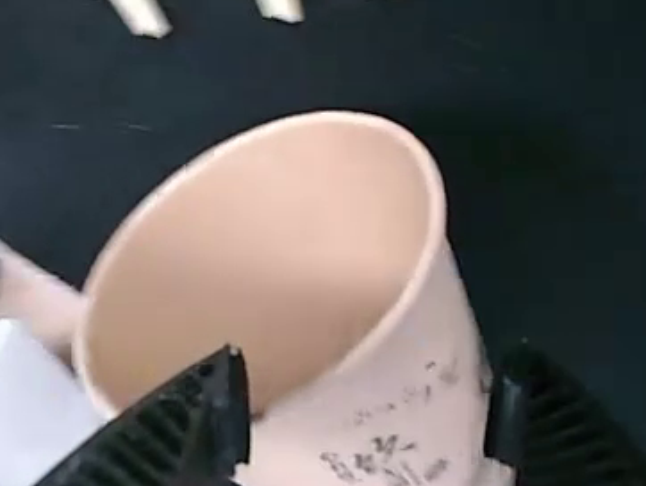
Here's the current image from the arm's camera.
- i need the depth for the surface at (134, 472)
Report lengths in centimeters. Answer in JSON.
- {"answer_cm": 10.2}
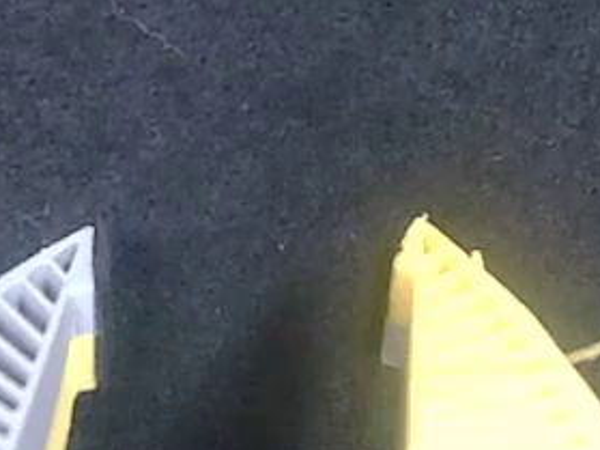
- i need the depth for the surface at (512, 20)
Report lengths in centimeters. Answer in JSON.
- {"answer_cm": 16.4}
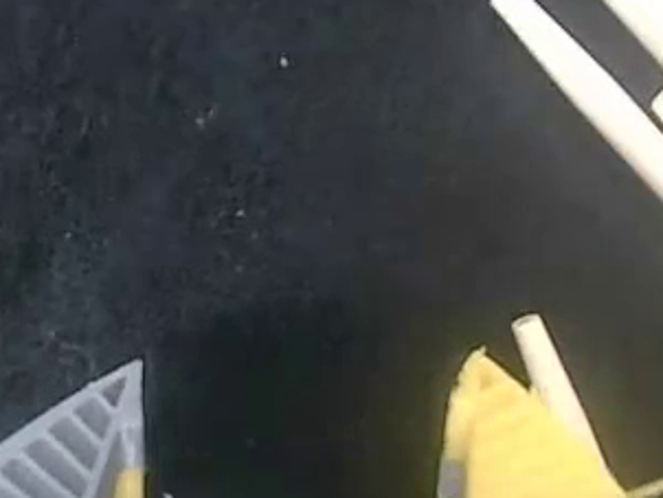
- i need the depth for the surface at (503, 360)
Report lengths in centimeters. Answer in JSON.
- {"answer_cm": 15.0}
